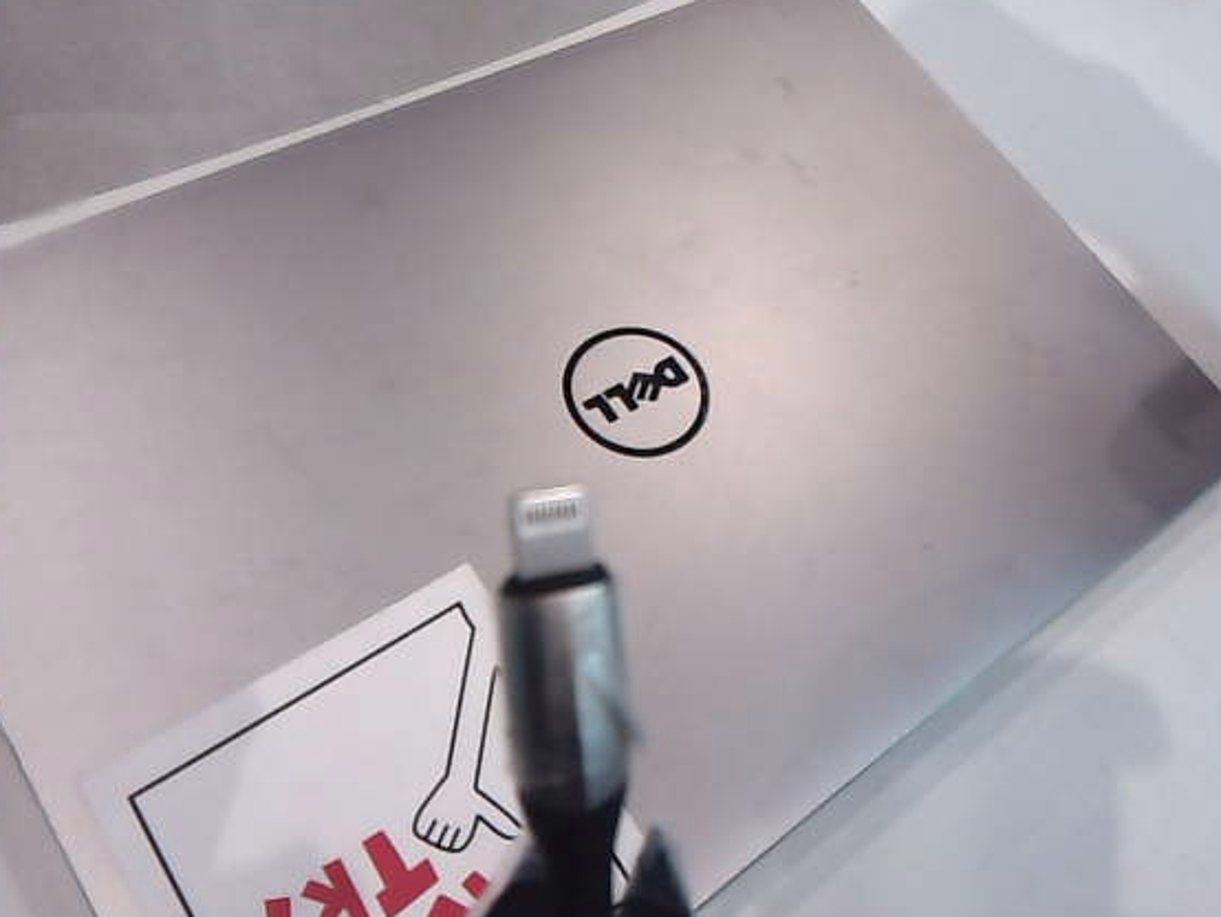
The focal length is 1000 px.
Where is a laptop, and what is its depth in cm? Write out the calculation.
Position in the image: (699, 265)
Edge pixels: (452, 91), (731, 876)
Apparent size = √((731 − 452)² + (876 − 91)²) = 833 px
Physical size ≈ 23.3 cm
Depth = focal length × physical size ÷ apparent size = 1000 × 23.3 ÷ 833 = 28.0 cm
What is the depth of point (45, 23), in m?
1.128
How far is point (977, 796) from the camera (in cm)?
26.3
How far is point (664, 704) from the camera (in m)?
0.238
